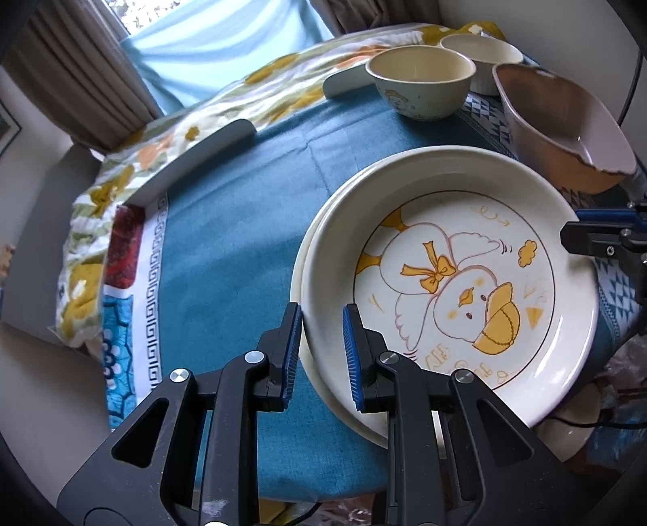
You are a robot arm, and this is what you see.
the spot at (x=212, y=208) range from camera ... 0.269 metres
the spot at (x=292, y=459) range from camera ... 0.126 metres
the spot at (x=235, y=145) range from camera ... 0.308 metres
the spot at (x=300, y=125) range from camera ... 0.284 metres
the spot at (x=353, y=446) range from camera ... 0.121 metres
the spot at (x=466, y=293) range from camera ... 0.123 metres
